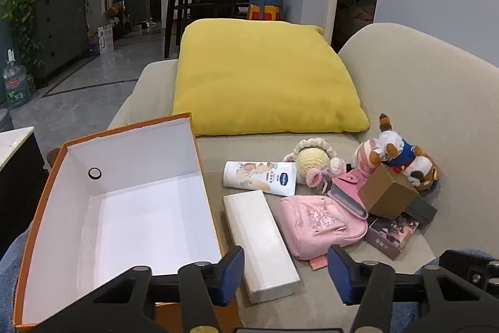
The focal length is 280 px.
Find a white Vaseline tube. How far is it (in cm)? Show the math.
Position in the image: (272, 177)
Edges: (223, 177), (295, 179)
Size in the image = √((295 − 223)² + (179 − 177)²) = 72 px
Physical size ≈ 9.0 cm
Distance = focal length × physical size / size in the image = 280 × 9.0 / 72 = 35.0 cm
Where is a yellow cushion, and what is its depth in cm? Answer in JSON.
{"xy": [247, 77], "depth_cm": 55.9}
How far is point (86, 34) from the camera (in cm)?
260.5
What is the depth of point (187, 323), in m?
0.063
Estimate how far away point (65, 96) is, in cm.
167.1
